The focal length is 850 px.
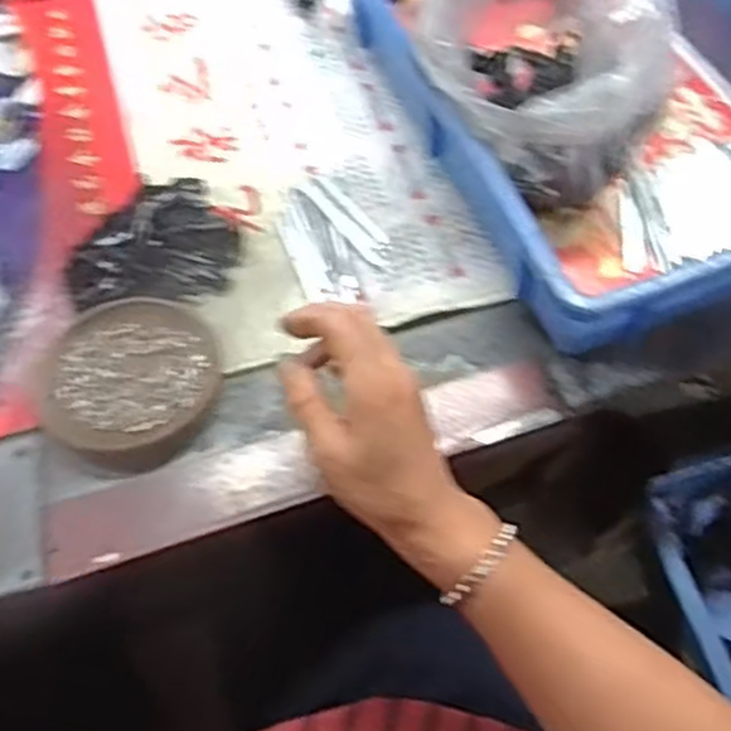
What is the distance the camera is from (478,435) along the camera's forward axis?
1.749 ft

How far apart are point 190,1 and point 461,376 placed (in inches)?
17.96

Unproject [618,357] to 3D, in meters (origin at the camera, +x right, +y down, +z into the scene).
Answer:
(0.165, -0.006, 0.554)

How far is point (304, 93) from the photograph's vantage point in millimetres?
710

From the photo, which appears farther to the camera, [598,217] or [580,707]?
[598,217]

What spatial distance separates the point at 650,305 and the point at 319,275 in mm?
227

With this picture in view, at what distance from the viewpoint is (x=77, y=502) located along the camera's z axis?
0.519 m

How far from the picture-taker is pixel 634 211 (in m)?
0.621

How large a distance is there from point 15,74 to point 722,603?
28.39 inches

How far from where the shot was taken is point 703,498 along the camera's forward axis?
0.669 meters

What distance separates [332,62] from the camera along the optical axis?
729 mm

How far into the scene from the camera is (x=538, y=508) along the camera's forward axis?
1.101m

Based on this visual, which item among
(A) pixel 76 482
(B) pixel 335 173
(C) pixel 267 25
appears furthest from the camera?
(C) pixel 267 25

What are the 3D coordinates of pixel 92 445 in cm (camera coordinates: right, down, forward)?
(-16.7, 4.8, 53.2)

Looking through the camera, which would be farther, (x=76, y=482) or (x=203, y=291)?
(x=203, y=291)

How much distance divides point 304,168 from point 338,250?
0.298 feet

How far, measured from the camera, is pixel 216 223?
2.053 feet

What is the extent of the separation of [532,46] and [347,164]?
20.6cm

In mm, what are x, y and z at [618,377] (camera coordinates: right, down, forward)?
(164, 7, 551)

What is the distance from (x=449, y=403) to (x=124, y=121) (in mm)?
365

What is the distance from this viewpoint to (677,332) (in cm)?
56.8

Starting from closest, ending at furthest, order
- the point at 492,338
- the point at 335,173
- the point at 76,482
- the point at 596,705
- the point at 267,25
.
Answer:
1. the point at 596,705
2. the point at 76,482
3. the point at 492,338
4. the point at 335,173
5. the point at 267,25
